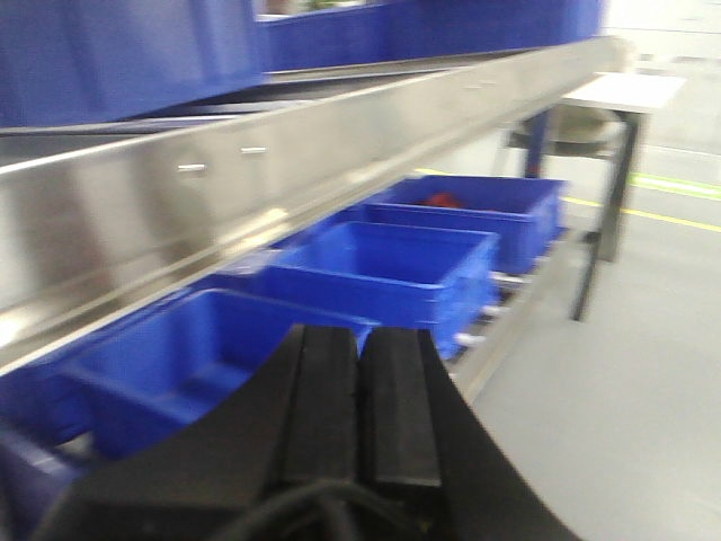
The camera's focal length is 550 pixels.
What is the distance between the camera and point x=643, y=363? Roughly is fine. Tell me briefly.
=> Looks like 1797 millimeters.
So how far is point x=349, y=282 from point x=527, y=379? Roughly is fine. Tell me briefly.
=> Roughly 971 millimeters in a straight line.
What is the depth value of point x=361, y=107? Roughly is fine. Tell me briefly.
=> I'd say 492 millimeters.
